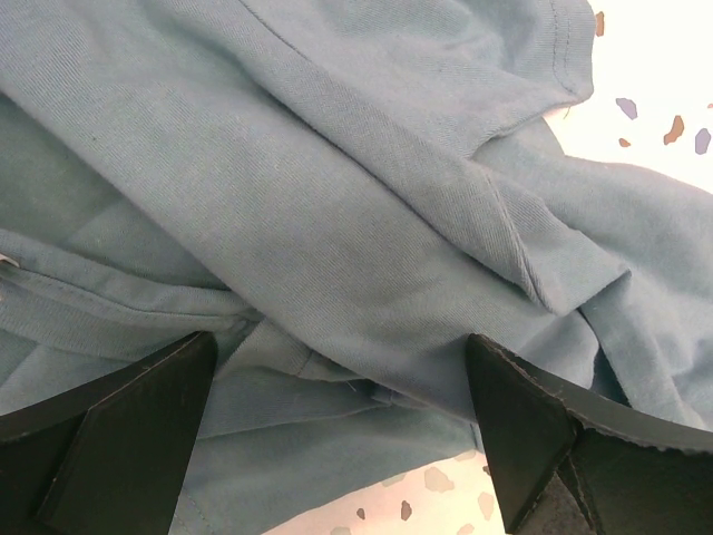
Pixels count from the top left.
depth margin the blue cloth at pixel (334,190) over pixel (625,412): 2 inches
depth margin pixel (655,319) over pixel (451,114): 1 inch
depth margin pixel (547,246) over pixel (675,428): 4 inches
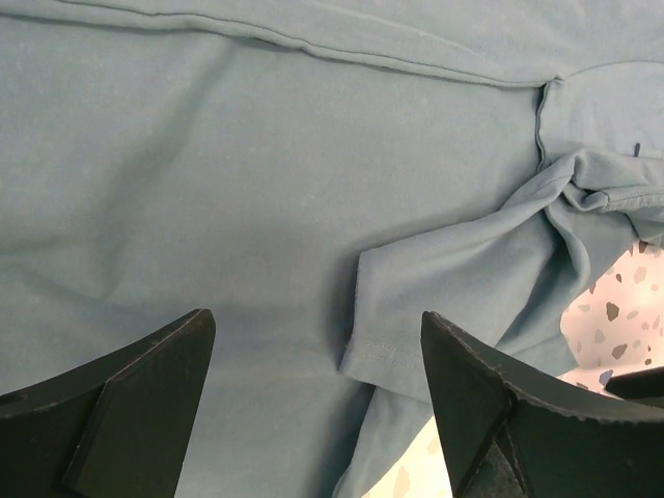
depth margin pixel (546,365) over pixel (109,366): 8 inches
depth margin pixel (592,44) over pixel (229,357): 4 inches
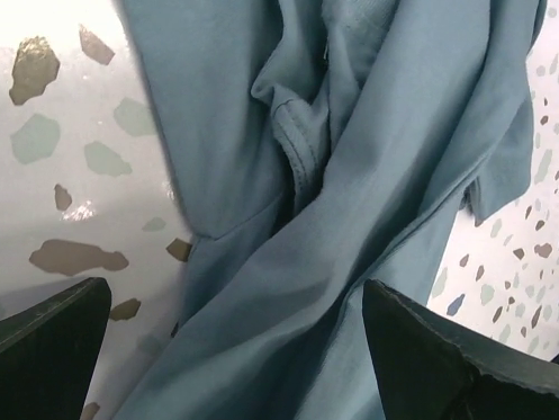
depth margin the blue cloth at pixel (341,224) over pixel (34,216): 1 inch
